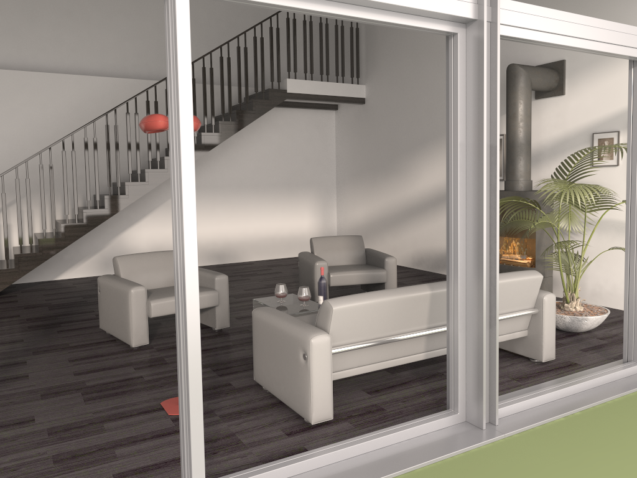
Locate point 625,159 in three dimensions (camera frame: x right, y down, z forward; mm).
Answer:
(3107, -593, 5580)

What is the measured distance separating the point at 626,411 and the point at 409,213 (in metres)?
5.49

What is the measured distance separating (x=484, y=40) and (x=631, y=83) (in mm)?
1628

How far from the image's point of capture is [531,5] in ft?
10.1

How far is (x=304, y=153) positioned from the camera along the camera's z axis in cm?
1005

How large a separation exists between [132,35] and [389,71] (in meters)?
4.42

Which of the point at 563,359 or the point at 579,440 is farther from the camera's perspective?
the point at 563,359

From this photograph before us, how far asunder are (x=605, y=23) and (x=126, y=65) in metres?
7.93

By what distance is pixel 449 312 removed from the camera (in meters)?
3.11

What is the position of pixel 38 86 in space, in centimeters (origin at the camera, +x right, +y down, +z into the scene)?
(-399, -187, 787)

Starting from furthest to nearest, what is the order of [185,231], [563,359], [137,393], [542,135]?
[542,135] → [563,359] → [137,393] → [185,231]

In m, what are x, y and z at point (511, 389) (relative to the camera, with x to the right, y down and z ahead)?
(1.27, 1.13, 3.62)

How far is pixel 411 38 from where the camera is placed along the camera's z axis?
834 cm

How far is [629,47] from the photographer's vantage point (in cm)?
358

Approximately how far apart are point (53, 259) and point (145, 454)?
605cm

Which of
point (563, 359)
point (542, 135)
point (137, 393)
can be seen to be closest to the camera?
point (137, 393)

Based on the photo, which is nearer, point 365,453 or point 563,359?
point 365,453

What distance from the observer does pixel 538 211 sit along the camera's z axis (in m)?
5.77

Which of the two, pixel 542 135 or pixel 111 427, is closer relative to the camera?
pixel 111 427

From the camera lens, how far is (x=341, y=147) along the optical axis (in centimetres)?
1018

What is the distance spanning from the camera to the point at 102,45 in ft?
30.1

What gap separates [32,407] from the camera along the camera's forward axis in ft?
11.4

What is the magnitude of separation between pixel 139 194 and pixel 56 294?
1681 mm
